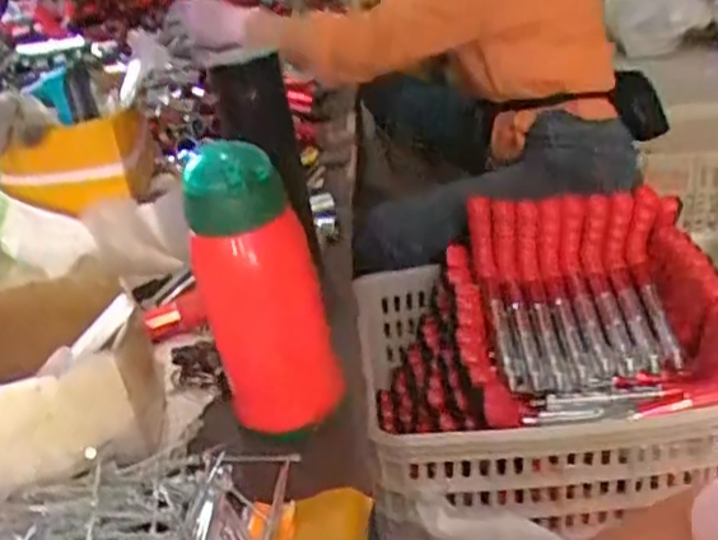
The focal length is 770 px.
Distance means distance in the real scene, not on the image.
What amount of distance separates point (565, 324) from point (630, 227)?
264 millimetres

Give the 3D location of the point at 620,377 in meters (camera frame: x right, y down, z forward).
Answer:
(0.350, 0.144, 1.026)

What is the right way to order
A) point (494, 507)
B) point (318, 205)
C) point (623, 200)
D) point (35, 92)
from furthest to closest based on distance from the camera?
1. point (623, 200)
2. point (494, 507)
3. point (318, 205)
4. point (35, 92)

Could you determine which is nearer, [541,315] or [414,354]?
[541,315]

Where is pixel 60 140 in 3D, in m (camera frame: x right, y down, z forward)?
(-0.285, -0.123, 0.732)

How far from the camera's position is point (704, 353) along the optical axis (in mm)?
995

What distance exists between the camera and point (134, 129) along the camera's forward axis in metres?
0.79

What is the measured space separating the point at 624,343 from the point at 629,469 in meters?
0.18

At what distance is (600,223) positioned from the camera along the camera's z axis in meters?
1.23

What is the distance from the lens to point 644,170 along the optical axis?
210.5cm

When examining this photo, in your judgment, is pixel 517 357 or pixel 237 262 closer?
pixel 237 262

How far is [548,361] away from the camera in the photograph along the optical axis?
1056mm

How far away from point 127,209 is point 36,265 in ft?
0.34

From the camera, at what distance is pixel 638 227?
127.9 cm

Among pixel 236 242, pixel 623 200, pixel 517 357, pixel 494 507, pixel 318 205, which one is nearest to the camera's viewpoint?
pixel 236 242

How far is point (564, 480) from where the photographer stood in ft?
3.12

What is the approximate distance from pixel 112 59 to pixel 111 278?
0.21 m

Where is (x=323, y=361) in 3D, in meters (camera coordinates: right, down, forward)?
(-0.025, 0.064, 0.540)

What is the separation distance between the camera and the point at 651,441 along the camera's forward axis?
92.5cm

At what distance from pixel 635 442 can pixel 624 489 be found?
0.08 metres

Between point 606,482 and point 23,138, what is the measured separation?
2.520 feet

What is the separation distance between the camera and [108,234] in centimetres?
76.2

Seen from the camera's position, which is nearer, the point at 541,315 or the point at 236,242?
the point at 236,242
